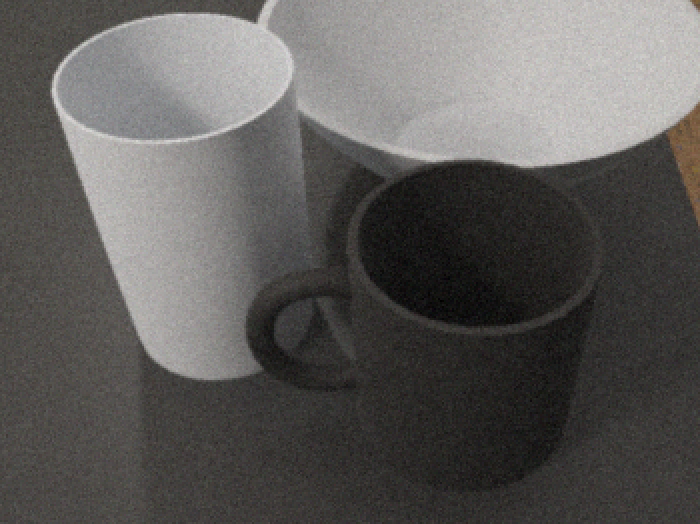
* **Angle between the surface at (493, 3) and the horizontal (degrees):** 50°
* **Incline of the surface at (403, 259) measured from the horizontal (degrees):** 90°
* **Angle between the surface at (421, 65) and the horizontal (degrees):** 45°
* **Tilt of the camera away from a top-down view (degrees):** 46°
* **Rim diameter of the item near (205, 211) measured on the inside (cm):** 7.5cm
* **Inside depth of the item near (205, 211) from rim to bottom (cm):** 11.5cm
